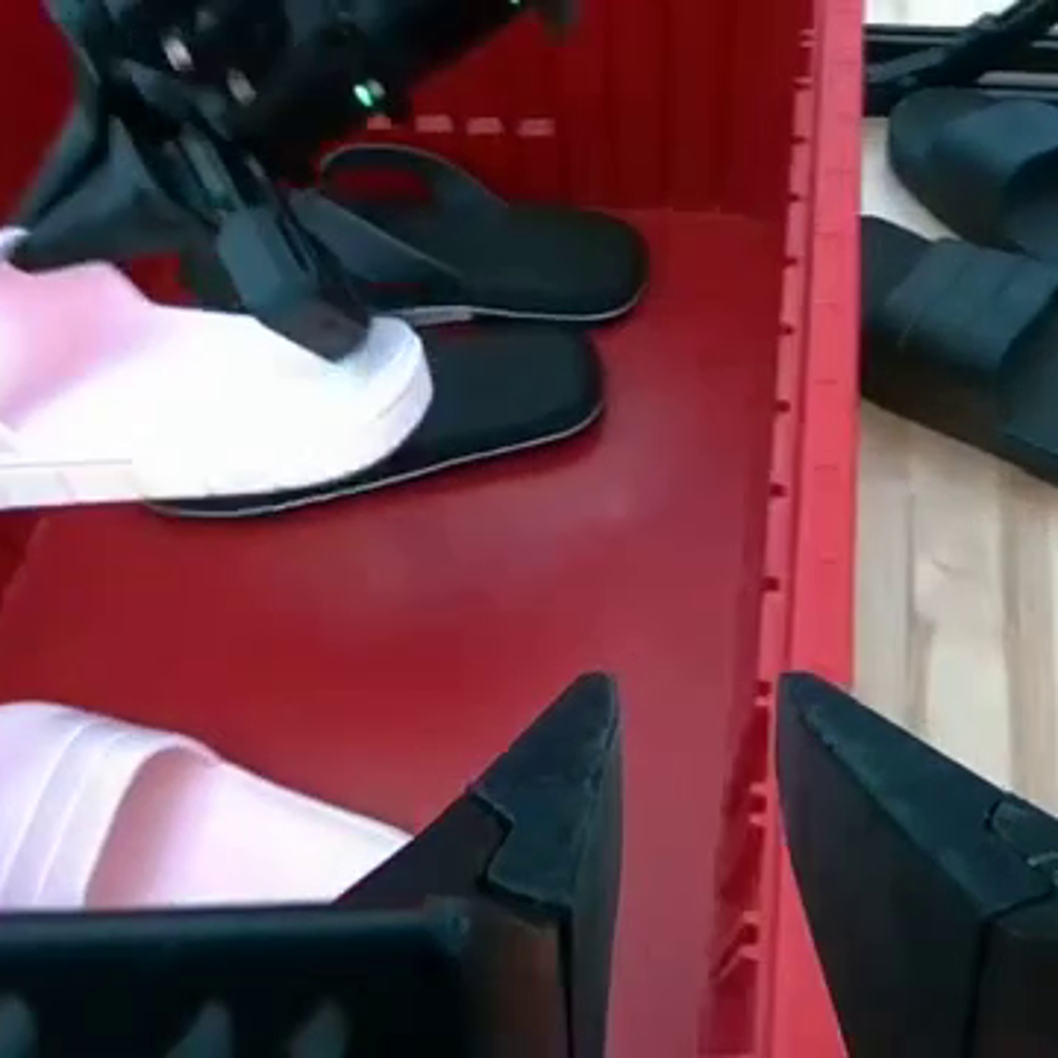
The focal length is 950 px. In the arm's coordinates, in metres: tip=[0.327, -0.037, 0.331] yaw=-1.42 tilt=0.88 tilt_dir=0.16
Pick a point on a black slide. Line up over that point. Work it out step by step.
Black slide: at (468, 398)
Spot straight below the gripper: (653, 983)
Gap right in the picture ≈ -0.092 m
Gap up in the picture ≈ 0.285 m
Picture right, in the arm's axes = (cos(yaw), sin(yaw)) = (cos(-1.42), sin(-1.42)) = (0.150, -0.989)
Picture up, in the arm's axes = (-sin(yaw), cos(yaw)) = (0.989, 0.150)
Move = gap right × picture right + gap up × picture up = -0.092 × (0.150, -0.989) + 0.285 × (0.989, 0.150) = (0.268, 0.134) m
Goal = tip + move = (0.327, -0.037) + (0.268, 0.134) = (0.595, 0.097) m
Length of the move = √(0.268² + 0.134²) = 0.300 m
Lined up before the move (within 0.02 m)? 0.300 ≥ 0.02, so no
